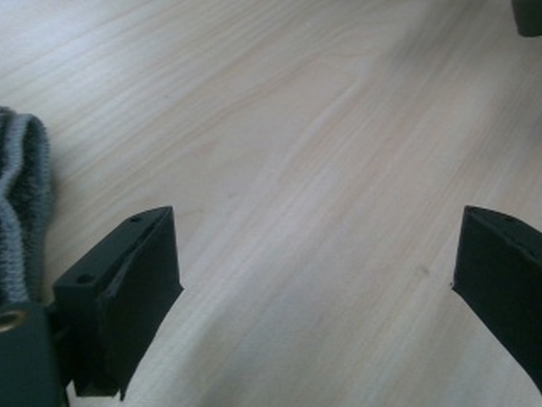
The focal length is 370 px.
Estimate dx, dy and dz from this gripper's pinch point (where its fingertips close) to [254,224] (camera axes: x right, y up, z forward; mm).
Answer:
(-20, -1, 42)

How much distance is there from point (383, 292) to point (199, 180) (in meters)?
0.092

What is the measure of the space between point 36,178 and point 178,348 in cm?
8.9

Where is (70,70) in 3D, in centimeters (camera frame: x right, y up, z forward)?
(-10.7, 7.1, 19.8)

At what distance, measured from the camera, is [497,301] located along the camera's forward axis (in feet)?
0.265

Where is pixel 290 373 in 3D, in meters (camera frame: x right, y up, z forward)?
(0.007, -0.059, 0.128)

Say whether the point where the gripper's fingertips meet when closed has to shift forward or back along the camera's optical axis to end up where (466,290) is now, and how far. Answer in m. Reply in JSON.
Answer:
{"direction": "back", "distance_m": 0.021}

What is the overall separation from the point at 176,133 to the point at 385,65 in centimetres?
12.4

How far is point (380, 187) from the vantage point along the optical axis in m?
0.167

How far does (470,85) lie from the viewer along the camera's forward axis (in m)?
0.204

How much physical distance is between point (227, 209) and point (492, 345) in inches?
4.55

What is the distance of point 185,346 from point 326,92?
141 mm

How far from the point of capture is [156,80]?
196 millimetres

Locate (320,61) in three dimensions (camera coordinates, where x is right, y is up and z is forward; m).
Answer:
(0.029, 0.081, 0.208)

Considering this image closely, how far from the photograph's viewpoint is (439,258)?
0.493 feet

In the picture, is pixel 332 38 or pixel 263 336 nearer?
pixel 263 336

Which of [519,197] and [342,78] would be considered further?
[342,78]

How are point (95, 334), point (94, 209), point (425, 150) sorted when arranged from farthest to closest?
point (425, 150) → point (94, 209) → point (95, 334)

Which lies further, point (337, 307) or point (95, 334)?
point (337, 307)

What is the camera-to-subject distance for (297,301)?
140 millimetres

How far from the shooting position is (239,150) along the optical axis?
0.175m

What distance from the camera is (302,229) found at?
15.5 cm

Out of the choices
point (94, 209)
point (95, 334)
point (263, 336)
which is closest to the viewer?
point (95, 334)

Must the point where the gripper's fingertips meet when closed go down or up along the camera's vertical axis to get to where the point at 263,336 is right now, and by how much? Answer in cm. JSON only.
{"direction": "down", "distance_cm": 4.1}

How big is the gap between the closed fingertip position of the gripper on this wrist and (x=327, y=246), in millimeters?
41

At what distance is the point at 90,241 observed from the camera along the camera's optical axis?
0.491 ft

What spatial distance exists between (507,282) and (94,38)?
0.231 metres
